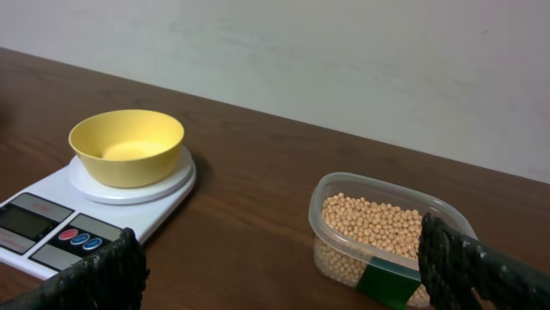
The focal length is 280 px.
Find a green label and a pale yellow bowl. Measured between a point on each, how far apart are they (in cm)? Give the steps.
Green label: pixel (388, 281), depth: about 23.7 cm
Pale yellow bowl: pixel (125, 141), depth: about 36.4 cm
Difference across the image: about 31.8 cm
Depth difference = 36.4 - 23.7 = 12.7 cm
Distance = sqrt(difference across the image^2 + depth difference^2) = sqrt(31.8^2 + 12.7^2) = 34.2 cm
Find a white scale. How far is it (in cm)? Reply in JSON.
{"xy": [67, 214], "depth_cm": 28.3}
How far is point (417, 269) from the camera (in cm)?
22.6
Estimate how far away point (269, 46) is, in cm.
58.0
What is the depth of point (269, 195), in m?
0.391
